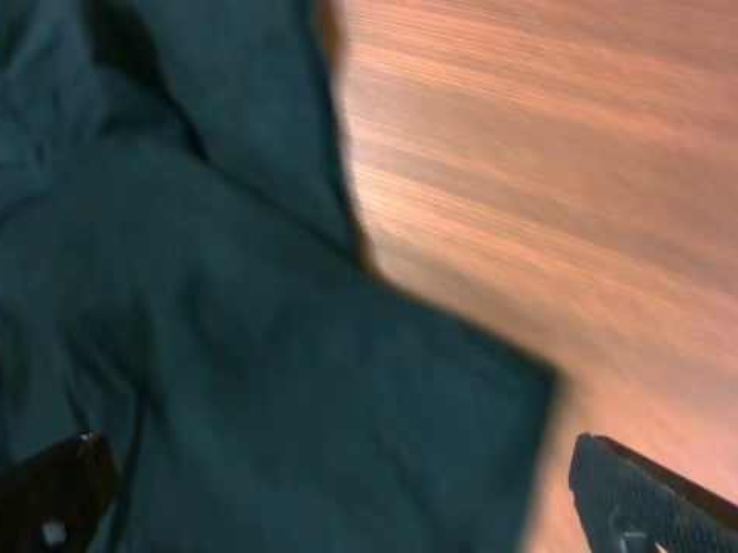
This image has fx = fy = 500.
Of the surface at (266, 367) and the surface at (632, 469), the more distant from the viewpoint is the surface at (266, 367).
In camera coordinates, the surface at (206, 292) has a depth of 0.284 m.
Measured point to point, the surface at (132, 263) and the surface at (632, 469) are 0.290 m apart.
The depth of the surface at (312, 186) is 0.276 m.
The distance from the camera to the surface at (132, 263) is 0.299 m.
The camera's distance to the surface at (252, 433) comes out to 0.267 m.
The camera is separated from the surface at (329, 263) by 0.268 m.
